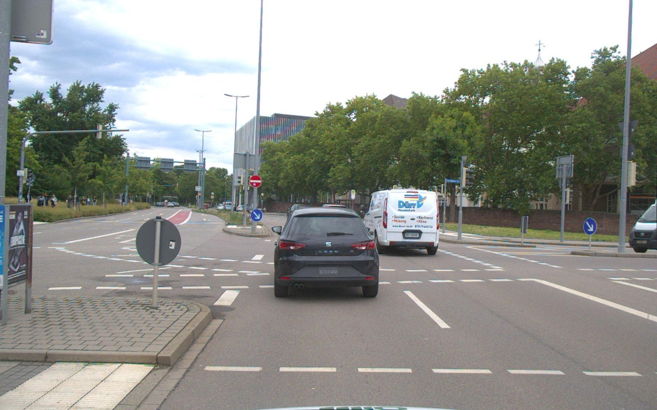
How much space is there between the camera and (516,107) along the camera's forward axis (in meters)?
71.2

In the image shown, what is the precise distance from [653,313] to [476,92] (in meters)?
62.1

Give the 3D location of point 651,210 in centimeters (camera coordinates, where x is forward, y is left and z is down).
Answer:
(2434, -1398, 37)

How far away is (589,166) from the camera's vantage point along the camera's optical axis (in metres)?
61.3

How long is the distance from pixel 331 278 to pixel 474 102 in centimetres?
6064

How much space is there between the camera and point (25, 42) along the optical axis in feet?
19.7

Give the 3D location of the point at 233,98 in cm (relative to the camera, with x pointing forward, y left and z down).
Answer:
(5817, 1053, -1041)

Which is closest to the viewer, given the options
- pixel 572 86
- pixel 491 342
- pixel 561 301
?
pixel 491 342

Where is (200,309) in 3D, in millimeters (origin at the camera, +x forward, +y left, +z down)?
(7561, 1830, 1405)

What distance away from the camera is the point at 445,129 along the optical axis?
49.2 m

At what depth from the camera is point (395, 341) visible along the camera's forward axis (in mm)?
6547

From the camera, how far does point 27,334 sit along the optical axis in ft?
19.2

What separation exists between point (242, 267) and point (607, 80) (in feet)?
178

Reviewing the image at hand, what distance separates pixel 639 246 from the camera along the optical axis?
23363 millimetres

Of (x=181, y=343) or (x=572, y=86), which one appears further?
(x=572, y=86)

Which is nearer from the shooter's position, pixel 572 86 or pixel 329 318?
pixel 329 318

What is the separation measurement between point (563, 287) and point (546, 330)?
4409 mm

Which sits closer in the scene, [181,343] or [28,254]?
[181,343]

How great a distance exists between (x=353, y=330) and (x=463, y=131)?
48558 mm

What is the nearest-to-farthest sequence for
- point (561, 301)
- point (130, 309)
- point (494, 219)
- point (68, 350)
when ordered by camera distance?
point (68, 350)
point (130, 309)
point (561, 301)
point (494, 219)

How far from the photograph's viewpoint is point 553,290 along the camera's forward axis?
10.6m

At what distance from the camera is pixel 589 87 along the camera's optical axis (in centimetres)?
6120

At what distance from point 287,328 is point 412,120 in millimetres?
68917
